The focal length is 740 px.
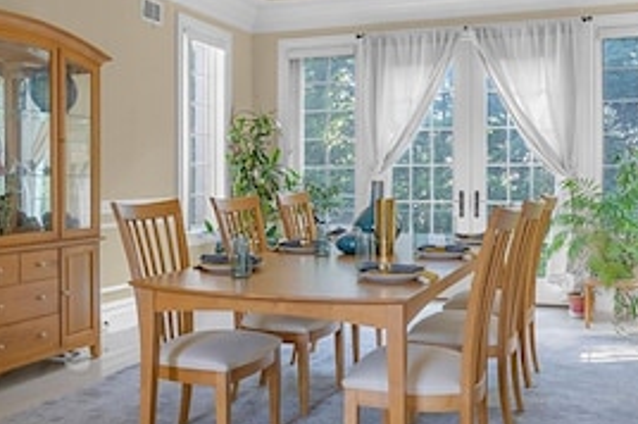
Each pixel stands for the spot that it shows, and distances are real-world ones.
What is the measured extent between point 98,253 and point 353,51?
3477 millimetres

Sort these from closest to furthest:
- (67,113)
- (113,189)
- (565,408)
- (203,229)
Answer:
(565,408) → (67,113) → (113,189) → (203,229)

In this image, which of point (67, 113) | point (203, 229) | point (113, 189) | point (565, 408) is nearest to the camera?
point (565, 408)

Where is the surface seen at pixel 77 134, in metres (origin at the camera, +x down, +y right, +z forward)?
(-0.49, -1.51, 4.65)

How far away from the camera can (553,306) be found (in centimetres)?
660

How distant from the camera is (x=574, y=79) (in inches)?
249

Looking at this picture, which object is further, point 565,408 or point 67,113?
point 67,113

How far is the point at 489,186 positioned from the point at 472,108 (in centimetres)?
74

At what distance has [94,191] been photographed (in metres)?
4.78

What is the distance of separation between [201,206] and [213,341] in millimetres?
3757

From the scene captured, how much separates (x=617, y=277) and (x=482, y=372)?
11.0 ft

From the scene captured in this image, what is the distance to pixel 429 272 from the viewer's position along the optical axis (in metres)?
3.01

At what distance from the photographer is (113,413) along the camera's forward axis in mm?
3656

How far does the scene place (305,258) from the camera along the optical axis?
3.60 meters

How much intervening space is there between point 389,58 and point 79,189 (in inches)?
133

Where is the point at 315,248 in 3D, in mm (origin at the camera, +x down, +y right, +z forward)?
(181, -16, 3754)

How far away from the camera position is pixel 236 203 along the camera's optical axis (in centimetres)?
401

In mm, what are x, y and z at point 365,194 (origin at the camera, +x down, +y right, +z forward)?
(-178, 447, 7078)

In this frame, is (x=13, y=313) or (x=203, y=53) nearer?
(x=13, y=313)

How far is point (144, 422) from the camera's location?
9.24 feet

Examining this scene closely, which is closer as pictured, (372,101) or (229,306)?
(229,306)

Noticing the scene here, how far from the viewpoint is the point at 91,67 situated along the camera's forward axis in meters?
4.71

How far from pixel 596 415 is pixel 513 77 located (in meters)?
3.70
